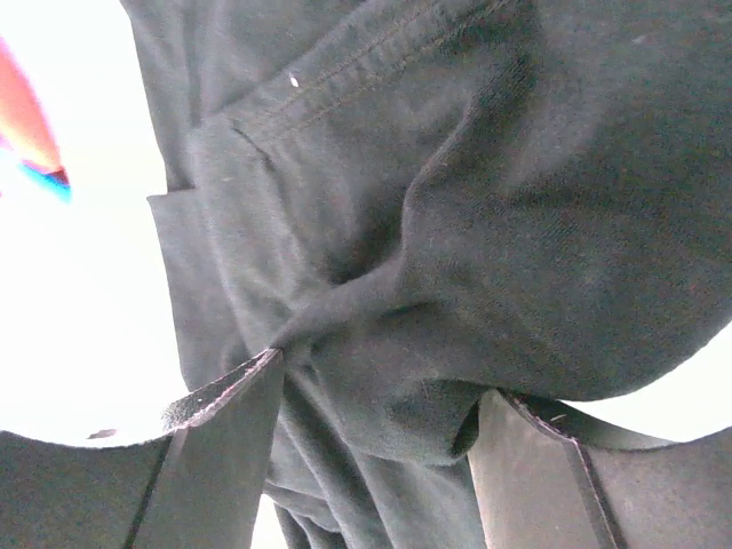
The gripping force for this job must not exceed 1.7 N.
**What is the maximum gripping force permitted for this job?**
The maximum permitted gripping force is 1.7 N.

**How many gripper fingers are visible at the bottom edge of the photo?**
Two.

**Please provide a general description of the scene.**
A gripper is positioned at a piece of dark, wrinkled fabric with visible stitching, which lies on a bright white surface. The fabric is bunched and folded near the gripper's fingers. A blurred object with reddish-orange and blue parts is partly visible at the left edge.

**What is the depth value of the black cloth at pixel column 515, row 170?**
10.4 cm.

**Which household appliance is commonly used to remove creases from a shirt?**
A clothes iron.

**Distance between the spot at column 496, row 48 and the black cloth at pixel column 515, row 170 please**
2.8 cm.

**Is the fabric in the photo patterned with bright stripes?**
No, it is plain.

